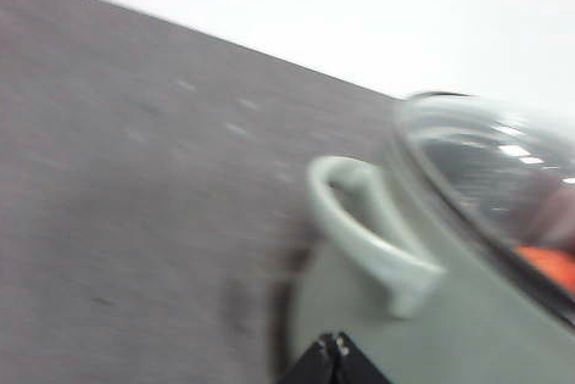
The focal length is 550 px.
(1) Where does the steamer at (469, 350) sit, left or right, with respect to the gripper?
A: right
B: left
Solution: A
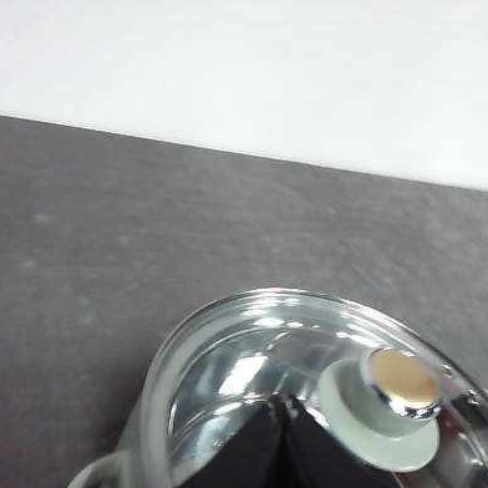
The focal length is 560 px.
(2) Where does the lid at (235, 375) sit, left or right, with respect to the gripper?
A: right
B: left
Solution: B
